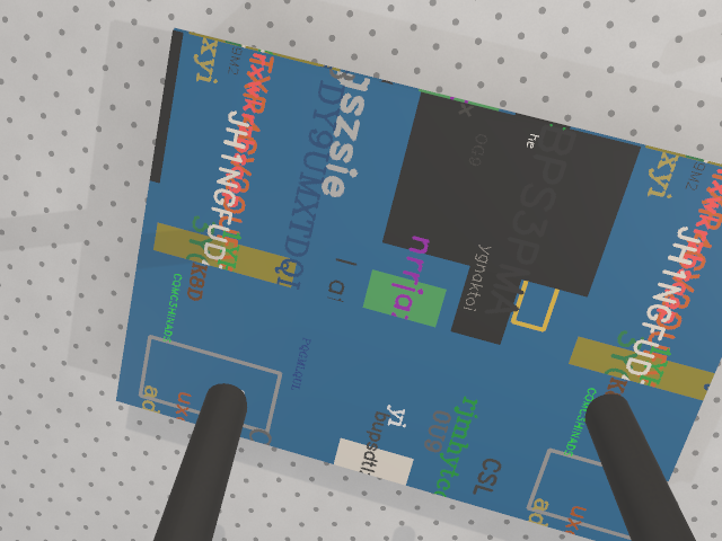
The lateral correction needed for the spot at pixel (151, 112) is to the left.
To bring the tool in line with the spot at pixel (517, 53), nudge it right.
The gap from the gripper tips to the book is around 106 mm.
Taken left-right from the claw, the spot at pixel (648, 312) is located 95 mm to the right.
Aligning the fingers with the spot at pixel (517, 53), as seen in the wrist camera, takes a vertical move of 48 mm up.
The spot at pixel (517, 53) lies ahead of the gripper tips, along the gripper axis, by 156 mm.
